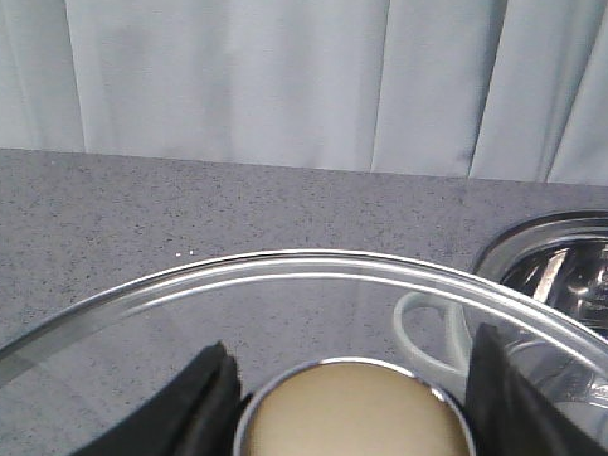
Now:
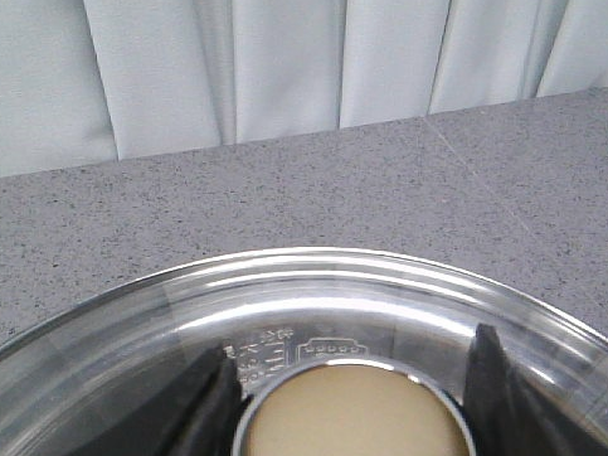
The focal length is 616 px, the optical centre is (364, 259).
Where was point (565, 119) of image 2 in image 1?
out of view
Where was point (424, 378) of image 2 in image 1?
moved
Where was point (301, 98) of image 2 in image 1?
[602, 159]
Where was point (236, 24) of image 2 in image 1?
[577, 100]
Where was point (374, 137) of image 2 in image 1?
out of view
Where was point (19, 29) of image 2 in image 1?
[449, 85]
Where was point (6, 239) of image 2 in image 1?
[406, 209]
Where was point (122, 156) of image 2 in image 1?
[472, 176]
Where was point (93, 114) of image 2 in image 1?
[467, 144]
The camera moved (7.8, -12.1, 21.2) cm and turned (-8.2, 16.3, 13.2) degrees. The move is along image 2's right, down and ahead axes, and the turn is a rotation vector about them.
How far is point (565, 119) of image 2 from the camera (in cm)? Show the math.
Match in image 1: out of view, so can't triangulate
Depth ~ 61.2 cm
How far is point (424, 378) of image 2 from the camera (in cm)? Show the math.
Match in image 1: it moved, so can't triangulate
Depth ~ 11.3 cm
